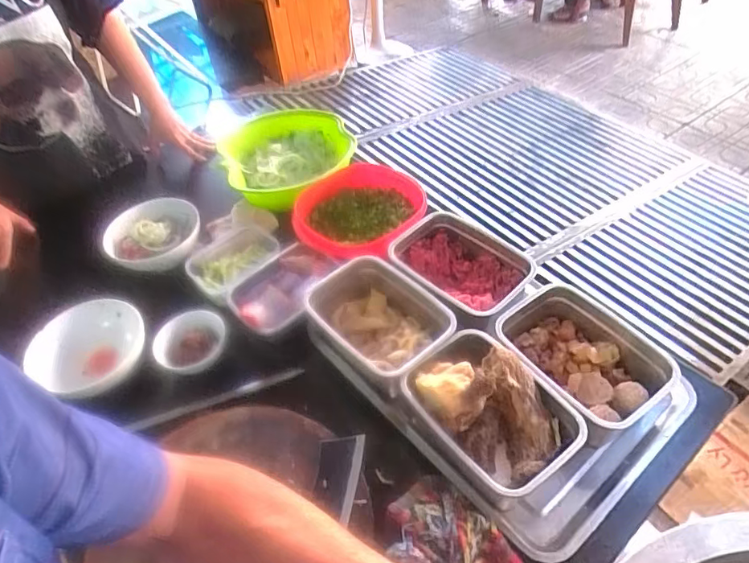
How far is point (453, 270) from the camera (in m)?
0.822
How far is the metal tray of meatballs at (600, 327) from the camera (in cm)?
72.0
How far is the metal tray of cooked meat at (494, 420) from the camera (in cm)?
67.8
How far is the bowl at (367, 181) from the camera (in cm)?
96.9
